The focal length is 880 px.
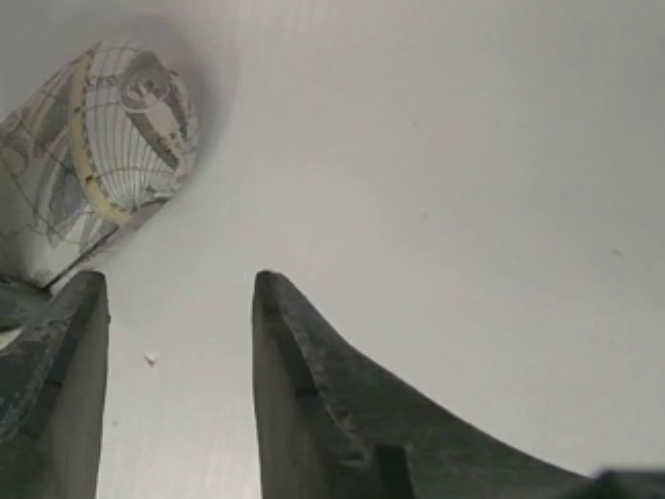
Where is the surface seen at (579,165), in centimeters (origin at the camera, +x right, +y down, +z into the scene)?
(6.3, -2.3, 24.3)

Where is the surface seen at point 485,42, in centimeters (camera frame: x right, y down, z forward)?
(4.2, -5.9, 25.6)

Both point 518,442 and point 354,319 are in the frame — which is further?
point 354,319

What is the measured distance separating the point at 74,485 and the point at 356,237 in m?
0.184

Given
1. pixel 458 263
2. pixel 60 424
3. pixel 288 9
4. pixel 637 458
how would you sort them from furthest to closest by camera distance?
pixel 288 9, pixel 458 263, pixel 637 458, pixel 60 424

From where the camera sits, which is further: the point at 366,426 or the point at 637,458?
the point at 637,458

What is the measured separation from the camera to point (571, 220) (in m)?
0.244

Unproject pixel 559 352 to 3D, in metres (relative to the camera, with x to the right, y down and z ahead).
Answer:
(0.057, 0.026, 0.244)

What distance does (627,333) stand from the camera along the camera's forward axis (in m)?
0.237

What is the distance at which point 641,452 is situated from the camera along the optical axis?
233 mm

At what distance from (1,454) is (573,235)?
0.638 ft

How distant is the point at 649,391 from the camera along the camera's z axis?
23.5cm

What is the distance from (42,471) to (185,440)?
22.6 centimetres

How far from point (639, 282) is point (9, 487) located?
0.199 meters

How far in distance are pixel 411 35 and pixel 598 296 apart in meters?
0.090

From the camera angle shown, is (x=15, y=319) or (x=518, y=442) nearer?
(x=518, y=442)

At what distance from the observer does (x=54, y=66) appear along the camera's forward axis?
0.330m

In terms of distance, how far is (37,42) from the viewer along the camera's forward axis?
1.096 feet

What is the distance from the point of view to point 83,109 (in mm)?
267

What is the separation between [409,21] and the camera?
0.873 ft

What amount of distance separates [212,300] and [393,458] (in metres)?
0.220

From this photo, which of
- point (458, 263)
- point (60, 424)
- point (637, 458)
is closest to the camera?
point (60, 424)

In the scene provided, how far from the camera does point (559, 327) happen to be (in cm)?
24.4
